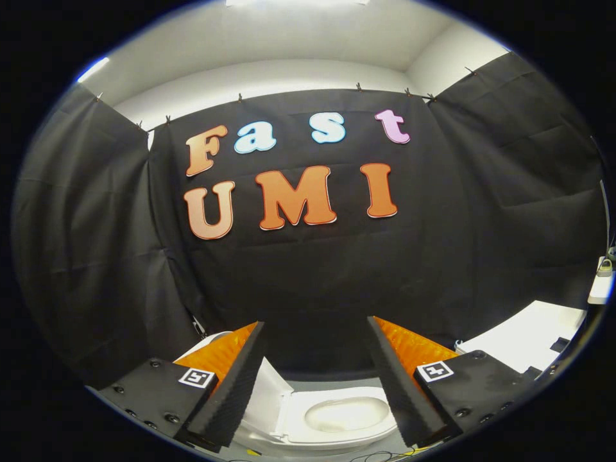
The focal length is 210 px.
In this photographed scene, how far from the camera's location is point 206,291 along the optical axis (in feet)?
3.631

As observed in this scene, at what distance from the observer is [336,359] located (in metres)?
1.048

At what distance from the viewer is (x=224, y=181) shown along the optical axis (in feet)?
3.630

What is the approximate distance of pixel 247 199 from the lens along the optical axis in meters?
1.081

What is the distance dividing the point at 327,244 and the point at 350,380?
42.73 inches

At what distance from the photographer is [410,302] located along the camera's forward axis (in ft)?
3.305

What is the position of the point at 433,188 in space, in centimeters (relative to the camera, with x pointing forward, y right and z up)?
(107.5, 74.5, 30.2)

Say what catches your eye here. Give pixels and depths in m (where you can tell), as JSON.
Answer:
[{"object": "small square black-and-white marker", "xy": [197, 377]}, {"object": "black cloth booth wall", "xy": [315, 276], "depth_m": 1.044}, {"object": "white ceiling", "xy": [283, 38]}, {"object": "white ceramic toilet", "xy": [341, 417]}, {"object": "white plastic toilet lid", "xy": [267, 391]}]

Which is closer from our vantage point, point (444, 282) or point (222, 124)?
point (444, 282)

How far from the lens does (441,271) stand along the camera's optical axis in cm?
99.8

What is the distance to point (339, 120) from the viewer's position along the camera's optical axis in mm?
1163

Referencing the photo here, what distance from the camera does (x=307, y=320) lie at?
1053mm

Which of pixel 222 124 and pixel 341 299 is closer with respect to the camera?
pixel 341 299

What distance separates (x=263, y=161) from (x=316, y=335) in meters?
1.173

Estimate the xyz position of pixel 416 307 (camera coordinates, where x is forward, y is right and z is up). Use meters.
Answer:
(1.002, 0.615, -0.493)

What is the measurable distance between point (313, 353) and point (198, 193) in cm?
129.0

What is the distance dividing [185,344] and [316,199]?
120.6 centimetres
